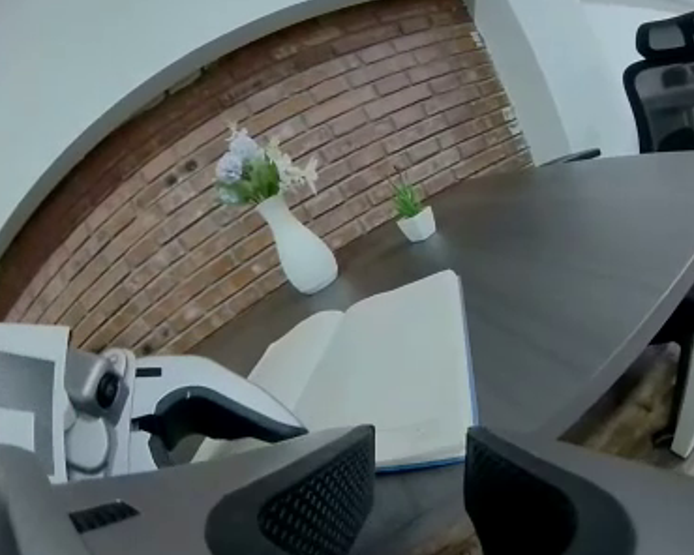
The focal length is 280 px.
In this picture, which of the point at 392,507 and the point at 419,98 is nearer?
the point at 392,507

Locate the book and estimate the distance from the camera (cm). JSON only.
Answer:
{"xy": [394, 347], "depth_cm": 22.7}

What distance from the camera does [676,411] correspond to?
34.5 cm

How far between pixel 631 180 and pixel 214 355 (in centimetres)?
80.2

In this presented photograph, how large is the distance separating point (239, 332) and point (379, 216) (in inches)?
20.06

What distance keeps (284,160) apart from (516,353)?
1.596ft

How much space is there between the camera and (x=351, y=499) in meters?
0.085

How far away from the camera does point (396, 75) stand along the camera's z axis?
78.0 centimetres

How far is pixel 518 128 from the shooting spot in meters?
0.844

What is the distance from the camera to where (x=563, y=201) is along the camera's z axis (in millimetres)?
295

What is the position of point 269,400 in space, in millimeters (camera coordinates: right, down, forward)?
(-39, 58, 133)

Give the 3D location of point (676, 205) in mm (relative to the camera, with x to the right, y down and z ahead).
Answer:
(298, -75, 147)

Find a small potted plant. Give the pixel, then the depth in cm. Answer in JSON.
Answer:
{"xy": [415, 220], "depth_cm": 47.3}

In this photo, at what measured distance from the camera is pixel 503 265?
252mm

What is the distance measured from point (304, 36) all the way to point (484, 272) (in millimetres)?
899

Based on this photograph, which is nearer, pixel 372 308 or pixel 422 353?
pixel 422 353

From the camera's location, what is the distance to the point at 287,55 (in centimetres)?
73.6

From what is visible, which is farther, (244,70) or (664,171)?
(244,70)

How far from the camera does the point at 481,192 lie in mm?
582
